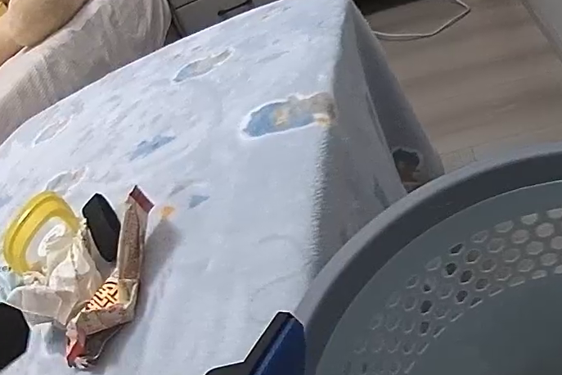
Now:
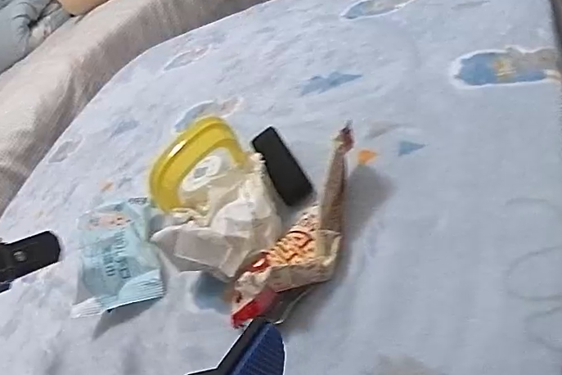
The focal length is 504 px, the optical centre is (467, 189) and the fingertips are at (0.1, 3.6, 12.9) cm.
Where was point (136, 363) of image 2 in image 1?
out of view
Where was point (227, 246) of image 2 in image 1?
[58, 300]
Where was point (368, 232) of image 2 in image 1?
[160, 277]
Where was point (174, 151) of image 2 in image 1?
[18, 223]
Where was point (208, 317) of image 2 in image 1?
[55, 360]
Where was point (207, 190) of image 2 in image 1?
[46, 254]
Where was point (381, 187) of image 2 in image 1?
[173, 237]
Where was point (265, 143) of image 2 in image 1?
[92, 209]
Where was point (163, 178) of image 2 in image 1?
[12, 248]
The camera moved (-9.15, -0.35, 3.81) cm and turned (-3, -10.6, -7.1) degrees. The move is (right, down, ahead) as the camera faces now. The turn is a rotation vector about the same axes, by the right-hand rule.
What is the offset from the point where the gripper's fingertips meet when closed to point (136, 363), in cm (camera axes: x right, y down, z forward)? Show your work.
In image 1: out of view, so can't triangulate
Depth ≈ 23.6 cm
Right of the camera ≈ -19.4 cm
Down from the camera ≈ 10.2 cm
From the fingertips = (right, down, depth) - fingertips = (-19.4, 10.2, 23.6) - (0.1, 3.6, 12.9) = (-19.5, 6.6, 10.7) cm
Between the fingers? no
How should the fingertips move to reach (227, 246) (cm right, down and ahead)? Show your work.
In image 1: (58, 300)
Lens distortion: too large to triangulate
Depth ≈ 24.6 cm
Right of the camera ≈ -12.8 cm
Down from the camera ≈ 3.0 cm
From the fingertips = (right, down, depth) - fingertips = (-12.8, 3.0, 24.6) - (0.1, 3.6, 12.9) = (-12.9, -0.6, 11.7) cm
Between the fingers? no
